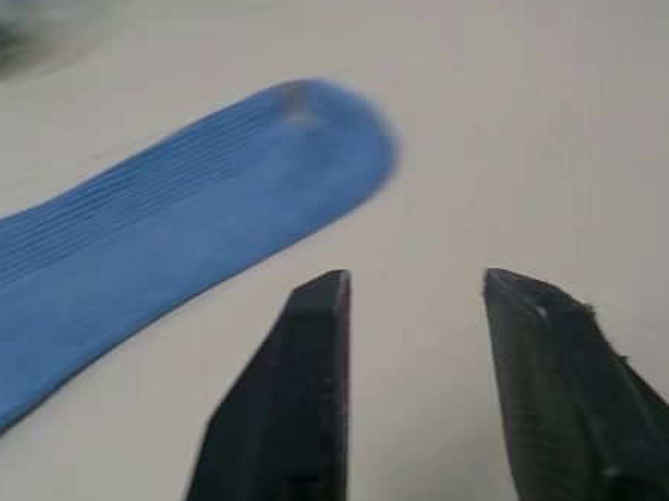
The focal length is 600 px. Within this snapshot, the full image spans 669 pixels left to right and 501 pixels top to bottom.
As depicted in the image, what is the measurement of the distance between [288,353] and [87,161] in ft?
0.738

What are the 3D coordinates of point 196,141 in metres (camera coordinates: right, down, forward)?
(-0.058, -0.045, 0.250)

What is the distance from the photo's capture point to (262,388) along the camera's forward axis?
0.069m

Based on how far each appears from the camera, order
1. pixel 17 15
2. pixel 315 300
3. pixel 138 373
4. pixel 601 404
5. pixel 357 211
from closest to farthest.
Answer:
1. pixel 601 404
2. pixel 315 300
3. pixel 138 373
4. pixel 357 211
5. pixel 17 15

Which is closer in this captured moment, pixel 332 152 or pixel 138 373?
pixel 138 373

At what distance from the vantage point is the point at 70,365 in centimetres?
18.0

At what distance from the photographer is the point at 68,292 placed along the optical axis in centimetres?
19.8

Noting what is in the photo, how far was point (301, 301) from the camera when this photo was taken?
8.4cm

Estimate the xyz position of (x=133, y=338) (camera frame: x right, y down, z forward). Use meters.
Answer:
(-0.062, 0.027, 0.189)

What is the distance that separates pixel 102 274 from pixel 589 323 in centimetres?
16.9

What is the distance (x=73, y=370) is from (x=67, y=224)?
2.48 inches

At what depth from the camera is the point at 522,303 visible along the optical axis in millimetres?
81

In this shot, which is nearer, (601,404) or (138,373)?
(601,404)

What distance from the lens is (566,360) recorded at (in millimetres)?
67

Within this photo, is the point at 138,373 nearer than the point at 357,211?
Yes

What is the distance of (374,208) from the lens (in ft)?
0.736

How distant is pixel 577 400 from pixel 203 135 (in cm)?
21.6

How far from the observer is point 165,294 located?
19.8 cm

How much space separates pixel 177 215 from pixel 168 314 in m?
0.042

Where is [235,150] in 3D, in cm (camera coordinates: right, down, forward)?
(-4.0, -4.1, 24.4)

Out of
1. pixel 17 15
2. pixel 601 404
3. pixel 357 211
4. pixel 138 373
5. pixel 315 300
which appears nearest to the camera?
pixel 601 404

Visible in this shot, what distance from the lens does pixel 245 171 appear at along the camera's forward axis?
23.5cm

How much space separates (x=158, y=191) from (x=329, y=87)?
91 mm
